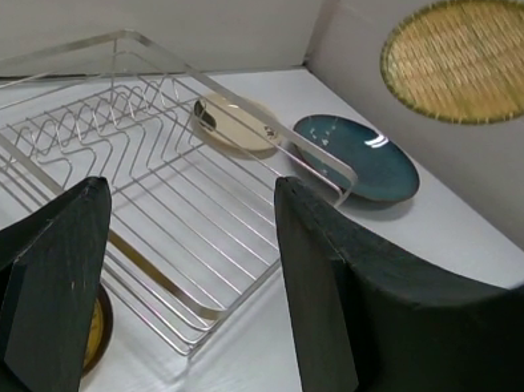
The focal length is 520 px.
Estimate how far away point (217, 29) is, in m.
0.97
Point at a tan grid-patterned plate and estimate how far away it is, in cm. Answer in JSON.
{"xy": [467, 60], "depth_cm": 53.0}
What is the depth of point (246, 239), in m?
0.65
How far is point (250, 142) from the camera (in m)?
0.82
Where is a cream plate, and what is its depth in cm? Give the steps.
Location: (234, 128)
Opposite edges: (195, 104), (266, 149)
Size in pixels = sqrt((266 - 195)^2 + (149 - 104)^2) = 84 px
Physical size: about 13.8 cm
Distance = focal length * physical size / size in pixels = 520 * 13.8 / 84 = 85.4 cm
